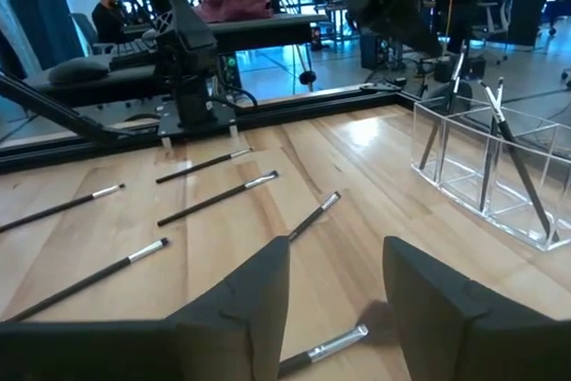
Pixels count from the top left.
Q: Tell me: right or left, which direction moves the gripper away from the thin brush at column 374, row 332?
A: Left.
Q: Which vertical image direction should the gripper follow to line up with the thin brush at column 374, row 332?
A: Down.
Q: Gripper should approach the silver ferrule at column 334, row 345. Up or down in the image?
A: Down.
